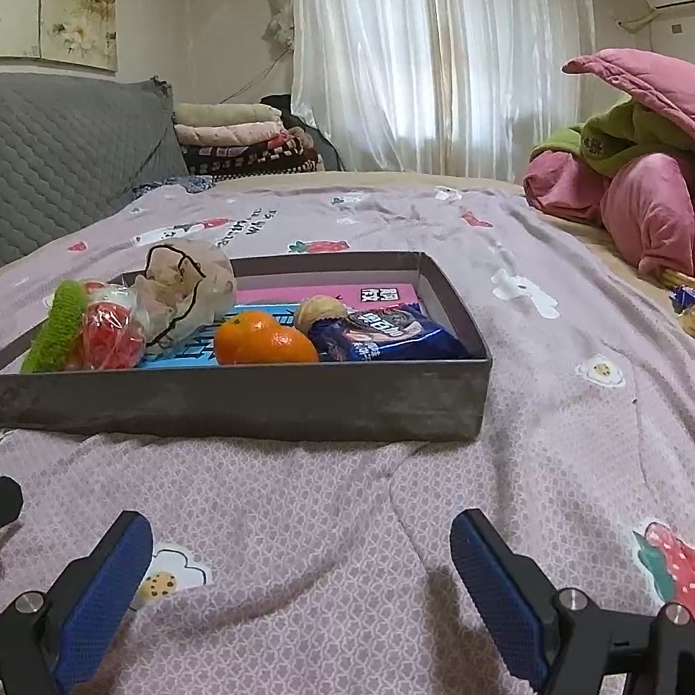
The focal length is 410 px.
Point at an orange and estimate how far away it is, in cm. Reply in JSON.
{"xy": [238, 326], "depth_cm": 21.0}
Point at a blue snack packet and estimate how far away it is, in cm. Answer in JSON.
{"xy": [400, 332], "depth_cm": 19.5}
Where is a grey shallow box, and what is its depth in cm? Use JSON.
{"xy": [362, 399], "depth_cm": 17.0}
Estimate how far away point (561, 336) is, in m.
0.258
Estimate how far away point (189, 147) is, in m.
1.660
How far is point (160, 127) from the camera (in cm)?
141.7
